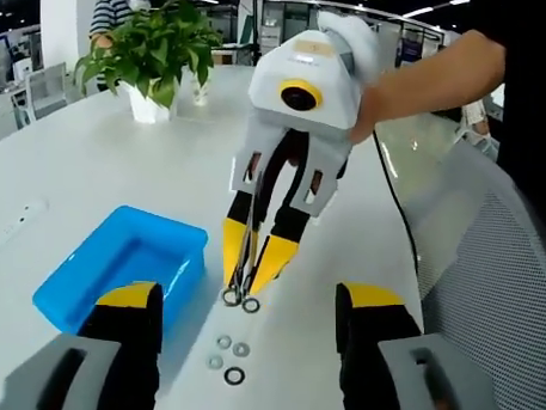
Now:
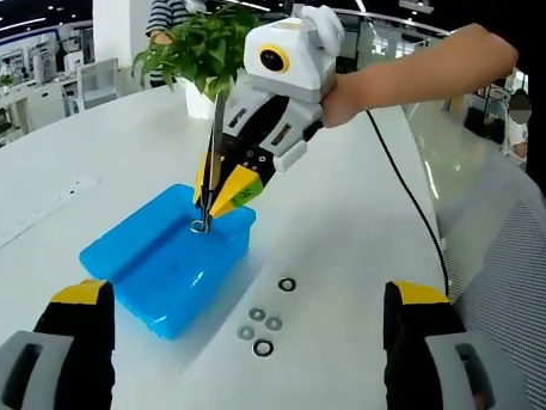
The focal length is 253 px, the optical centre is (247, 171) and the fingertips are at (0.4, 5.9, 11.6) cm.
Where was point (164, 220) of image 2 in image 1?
[113, 248]
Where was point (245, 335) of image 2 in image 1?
[214, 364]
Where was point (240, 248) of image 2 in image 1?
[195, 272]
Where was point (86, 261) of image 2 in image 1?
[40, 303]
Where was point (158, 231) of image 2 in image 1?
[107, 261]
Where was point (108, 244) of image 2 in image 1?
[59, 282]
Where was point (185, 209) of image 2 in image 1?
[134, 234]
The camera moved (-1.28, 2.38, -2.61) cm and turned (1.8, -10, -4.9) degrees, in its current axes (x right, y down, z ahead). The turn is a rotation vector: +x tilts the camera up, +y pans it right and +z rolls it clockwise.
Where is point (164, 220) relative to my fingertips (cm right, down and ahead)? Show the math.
In image 1: (113, 248)
Lens distortion: too large to triangulate
Estimated depth ≈ 30.8 cm
Right of the camera ≈ -10.6 cm
Down from the camera ≈ 6.3 cm
From the fingertips = (right, down, depth) − fingertips = (-10.6, 6.3, 30.8) − (0.4, 5.9, 11.6) = (-11.0, 0.4, 19.2) cm
Would the fingertips close on that exact spot? no
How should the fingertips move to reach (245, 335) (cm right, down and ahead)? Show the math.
In image 1: (214, 364)
Lens distortion: too large to triangulate
Estimated depth ≈ 19.8 cm
Right of the camera ≈ -0.1 cm
Down from the camera ≈ 15.1 cm
From the fingertips = (right, down, depth) − fingertips = (-0.1, 15.1, 19.8) − (0.4, 5.9, 11.6) = (-0.5, 9.2, 8.2) cm
Would the fingertips close on that exact spot? no
